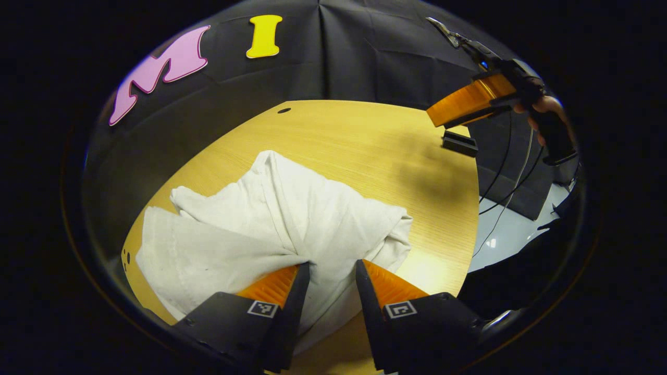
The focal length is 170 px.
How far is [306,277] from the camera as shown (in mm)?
109

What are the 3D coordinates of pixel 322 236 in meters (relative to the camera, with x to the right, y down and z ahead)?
(-0.010, 0.049, 0.150)

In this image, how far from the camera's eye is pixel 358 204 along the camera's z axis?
0.17 metres

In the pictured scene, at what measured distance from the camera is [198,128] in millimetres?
316

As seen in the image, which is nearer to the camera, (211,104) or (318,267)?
(318,267)

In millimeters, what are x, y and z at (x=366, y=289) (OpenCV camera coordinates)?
(21, 73, 89)

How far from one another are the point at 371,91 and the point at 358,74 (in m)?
0.13

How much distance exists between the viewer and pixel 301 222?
16.1 cm

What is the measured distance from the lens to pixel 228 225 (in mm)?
157

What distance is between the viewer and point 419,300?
62 mm

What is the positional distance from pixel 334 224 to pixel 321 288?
0.07 m

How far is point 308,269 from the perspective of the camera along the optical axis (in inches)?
4.75

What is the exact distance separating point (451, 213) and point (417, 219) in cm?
5.1

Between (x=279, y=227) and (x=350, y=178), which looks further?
(x=350, y=178)

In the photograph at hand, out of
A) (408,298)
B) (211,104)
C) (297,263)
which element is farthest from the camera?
(211,104)

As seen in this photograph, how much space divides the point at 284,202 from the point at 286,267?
0.08m

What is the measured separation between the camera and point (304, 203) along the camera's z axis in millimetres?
174

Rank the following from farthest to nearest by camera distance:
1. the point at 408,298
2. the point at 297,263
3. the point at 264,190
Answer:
the point at 264,190 → the point at 297,263 → the point at 408,298

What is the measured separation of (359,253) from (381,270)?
0.03 metres

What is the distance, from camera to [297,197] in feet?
0.58

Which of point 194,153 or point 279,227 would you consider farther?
point 194,153

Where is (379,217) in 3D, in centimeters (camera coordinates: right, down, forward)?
(4.4, 3.1, 15.6)

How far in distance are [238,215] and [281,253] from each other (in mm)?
75
